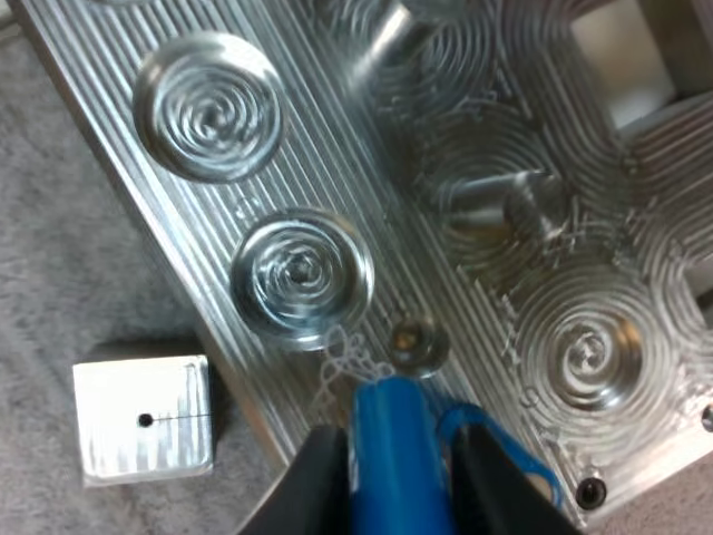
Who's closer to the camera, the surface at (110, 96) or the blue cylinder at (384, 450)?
the blue cylinder at (384, 450)
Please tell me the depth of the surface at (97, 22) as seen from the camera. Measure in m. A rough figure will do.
0.18 m
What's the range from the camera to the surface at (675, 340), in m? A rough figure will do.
0.21 m
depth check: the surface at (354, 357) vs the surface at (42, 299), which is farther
the surface at (42, 299)
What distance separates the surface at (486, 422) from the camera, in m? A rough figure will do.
0.20 m
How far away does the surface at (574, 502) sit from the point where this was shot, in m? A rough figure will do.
0.21 m
